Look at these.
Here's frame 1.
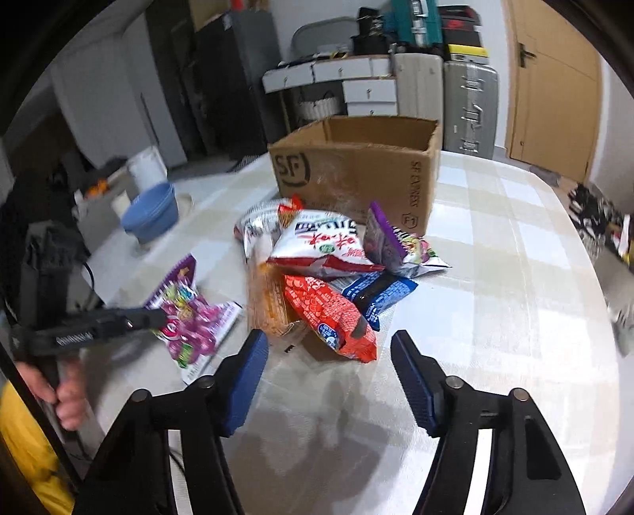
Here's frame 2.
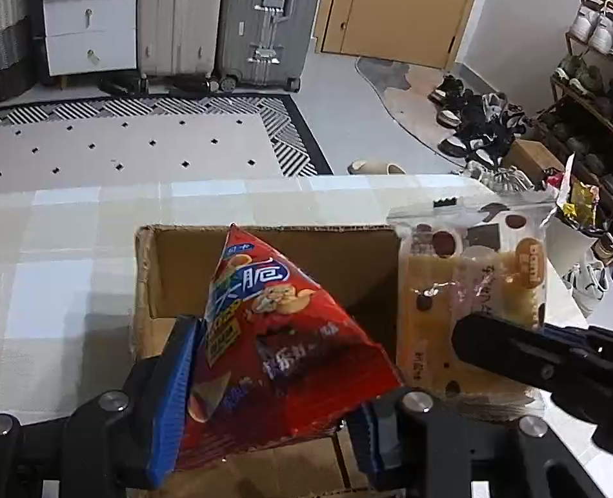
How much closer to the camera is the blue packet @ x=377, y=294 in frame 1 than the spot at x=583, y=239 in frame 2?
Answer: 925 millimeters
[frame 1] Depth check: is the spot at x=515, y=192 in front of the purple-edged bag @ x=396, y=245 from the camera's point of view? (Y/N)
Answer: N
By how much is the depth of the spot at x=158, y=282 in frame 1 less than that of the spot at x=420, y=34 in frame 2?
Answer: 2308 millimeters
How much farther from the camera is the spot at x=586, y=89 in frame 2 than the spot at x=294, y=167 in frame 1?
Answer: 1243 millimeters
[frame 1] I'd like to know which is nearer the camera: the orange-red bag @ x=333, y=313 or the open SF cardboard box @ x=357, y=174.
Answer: the orange-red bag
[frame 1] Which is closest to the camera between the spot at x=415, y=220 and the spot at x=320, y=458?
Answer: the spot at x=320, y=458
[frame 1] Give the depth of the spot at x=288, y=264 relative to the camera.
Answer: around 182 millimeters
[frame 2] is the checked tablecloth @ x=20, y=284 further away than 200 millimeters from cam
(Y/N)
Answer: Y
